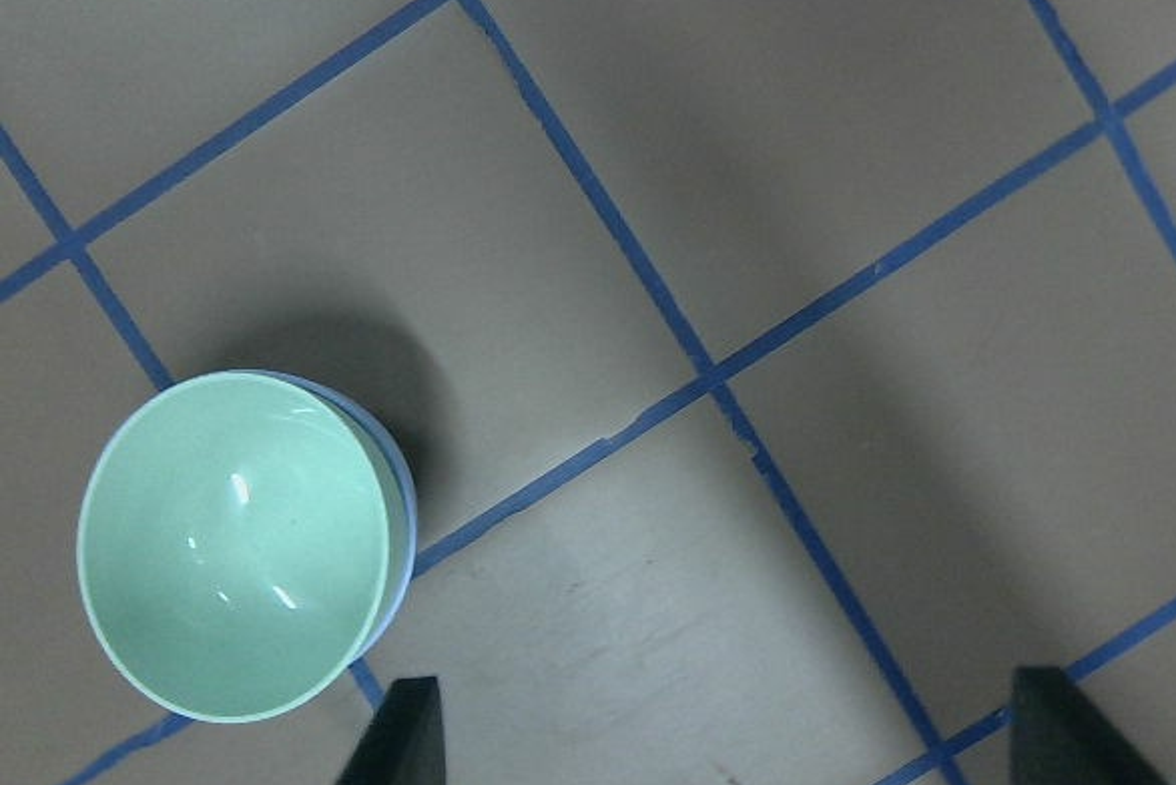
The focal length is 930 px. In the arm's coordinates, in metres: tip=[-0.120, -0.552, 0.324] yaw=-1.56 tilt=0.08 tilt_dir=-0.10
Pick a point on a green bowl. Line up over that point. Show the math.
Green bowl: at (233, 551)
Going straight down, the gripper lands at: (671, 448)
Error right in the picture ≈ -0.225 m
Error up in the picture ≈ -0.045 m
Picture right, in the arm's axes = (cos(yaw), sin(yaw)) = (cos(-1.56), sin(-1.56)) = (0.011, -1.000)
Picture up, in the arm's axes = (-sin(yaw), cos(yaw)) = (1.000, 0.011)
Move = error right · picture right + error up · picture up = -0.225 · (0.011, -1.000) + (-0.045) · (1.000, 0.011) = (-0.047, 0.225) m
Goal = tip + move = (-0.120, -0.552) + (-0.047, 0.225) = (-0.167, -0.327) m
Length of the move = √((-0.047)² + 0.225²) = 0.230 m
Lined up already (within 0.02 m)? 0.230 ≥ 0.02, so no
